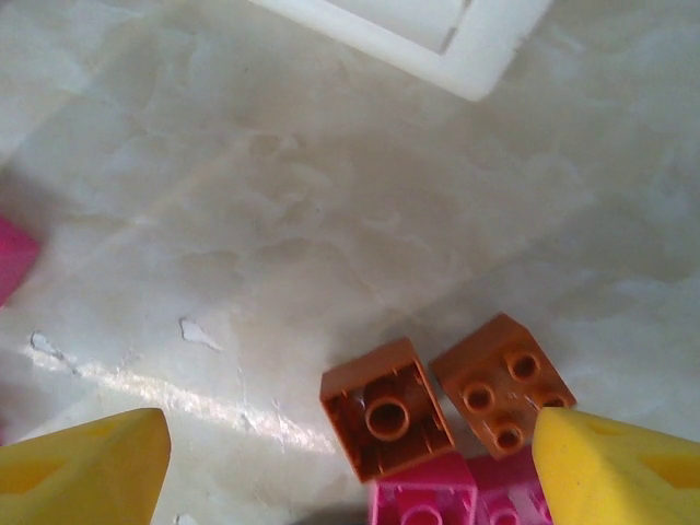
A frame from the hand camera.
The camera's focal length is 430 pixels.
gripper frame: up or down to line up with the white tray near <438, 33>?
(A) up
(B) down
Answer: (A) up
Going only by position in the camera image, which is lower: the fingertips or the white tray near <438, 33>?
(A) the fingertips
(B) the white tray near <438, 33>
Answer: (A) the fingertips
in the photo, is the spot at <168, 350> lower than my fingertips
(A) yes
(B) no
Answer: (B) no
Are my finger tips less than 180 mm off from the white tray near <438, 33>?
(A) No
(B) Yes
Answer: (B) Yes
